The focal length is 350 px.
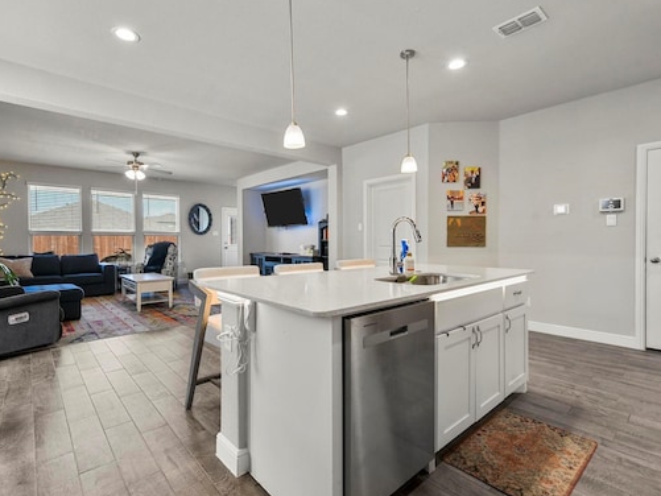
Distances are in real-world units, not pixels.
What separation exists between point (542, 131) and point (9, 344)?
5.87 meters

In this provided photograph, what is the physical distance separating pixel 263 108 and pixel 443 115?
6.92 ft

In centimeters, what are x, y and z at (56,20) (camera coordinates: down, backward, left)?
(-151, -218, 182)

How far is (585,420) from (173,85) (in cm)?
408

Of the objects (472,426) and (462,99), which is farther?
(462,99)

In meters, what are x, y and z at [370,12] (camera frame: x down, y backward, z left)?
(-1.52, -2.23, -0.25)

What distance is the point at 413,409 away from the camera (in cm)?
150

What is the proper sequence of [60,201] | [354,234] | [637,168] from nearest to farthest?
[637,168] → [354,234] → [60,201]

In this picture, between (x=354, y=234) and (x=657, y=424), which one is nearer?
(x=657, y=424)

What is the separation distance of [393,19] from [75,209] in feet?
24.6

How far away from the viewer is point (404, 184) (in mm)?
4760

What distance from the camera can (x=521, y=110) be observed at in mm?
4045

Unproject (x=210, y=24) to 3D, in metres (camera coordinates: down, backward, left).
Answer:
(-1.52, -2.29, 0.82)

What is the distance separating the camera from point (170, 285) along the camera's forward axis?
17.1 ft

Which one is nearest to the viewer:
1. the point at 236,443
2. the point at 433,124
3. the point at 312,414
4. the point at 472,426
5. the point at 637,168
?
the point at 312,414

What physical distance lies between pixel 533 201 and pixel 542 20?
221 centimetres

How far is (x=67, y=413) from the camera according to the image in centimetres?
212

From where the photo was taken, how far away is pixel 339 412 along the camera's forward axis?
1.23 metres

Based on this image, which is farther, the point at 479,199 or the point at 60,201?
the point at 60,201

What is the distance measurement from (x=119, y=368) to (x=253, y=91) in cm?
282

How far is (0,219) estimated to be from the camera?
6.16m

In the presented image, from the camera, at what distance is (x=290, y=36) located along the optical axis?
225 cm

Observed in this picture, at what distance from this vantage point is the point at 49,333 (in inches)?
131
